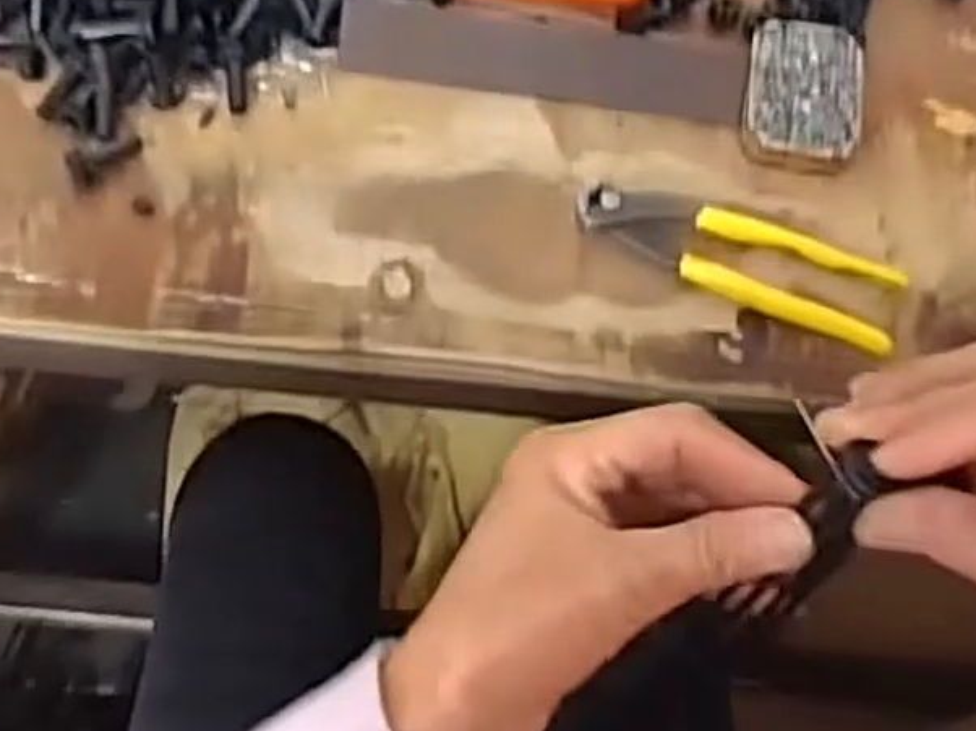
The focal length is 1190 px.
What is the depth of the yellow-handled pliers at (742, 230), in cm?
59.7
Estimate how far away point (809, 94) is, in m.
0.63
